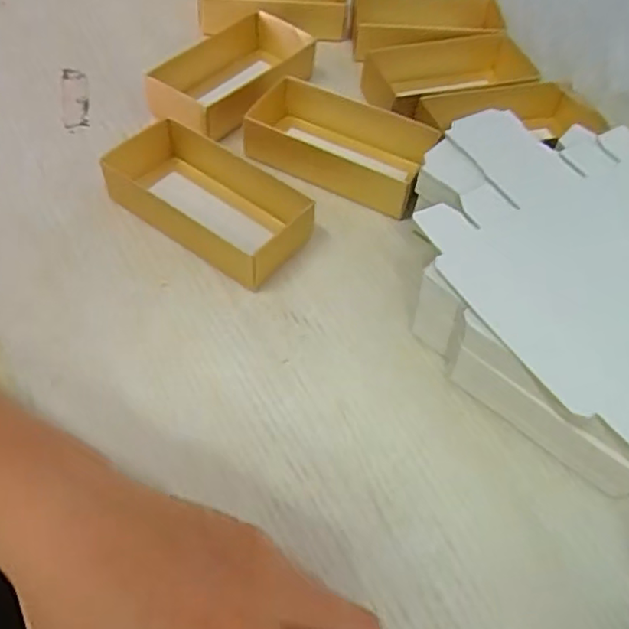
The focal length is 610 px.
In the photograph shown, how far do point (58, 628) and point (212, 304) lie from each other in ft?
0.59

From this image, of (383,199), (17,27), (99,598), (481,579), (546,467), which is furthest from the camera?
(17,27)

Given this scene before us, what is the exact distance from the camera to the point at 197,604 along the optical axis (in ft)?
0.60

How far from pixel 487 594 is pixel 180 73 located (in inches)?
15.18

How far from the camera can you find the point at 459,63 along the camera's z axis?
465 mm

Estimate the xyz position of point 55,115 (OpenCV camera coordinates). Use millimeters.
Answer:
(-177, -136, 418)

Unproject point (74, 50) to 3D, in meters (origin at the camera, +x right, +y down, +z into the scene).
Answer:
(-0.184, -0.202, 0.470)

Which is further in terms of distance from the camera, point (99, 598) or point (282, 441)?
point (282, 441)

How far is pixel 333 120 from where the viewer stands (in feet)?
1.37

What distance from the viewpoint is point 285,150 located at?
38.1 cm

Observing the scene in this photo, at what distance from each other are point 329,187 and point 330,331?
0.11 meters

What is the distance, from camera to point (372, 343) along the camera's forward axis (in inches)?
12.75

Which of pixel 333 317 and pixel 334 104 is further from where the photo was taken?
pixel 334 104

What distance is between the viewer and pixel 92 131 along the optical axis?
1.343 feet

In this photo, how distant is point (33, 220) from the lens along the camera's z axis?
1.193ft

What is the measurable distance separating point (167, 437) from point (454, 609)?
146 mm

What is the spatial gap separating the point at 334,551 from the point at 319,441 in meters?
0.05

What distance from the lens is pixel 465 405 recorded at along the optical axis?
30.5 cm

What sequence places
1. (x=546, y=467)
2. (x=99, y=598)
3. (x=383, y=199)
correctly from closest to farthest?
(x=99, y=598), (x=546, y=467), (x=383, y=199)

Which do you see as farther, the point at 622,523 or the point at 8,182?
the point at 8,182

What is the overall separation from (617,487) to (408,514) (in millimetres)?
99

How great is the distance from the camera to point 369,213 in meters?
0.38

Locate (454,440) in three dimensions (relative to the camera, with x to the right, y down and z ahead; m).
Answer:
(0.068, 0.061, 0.295)
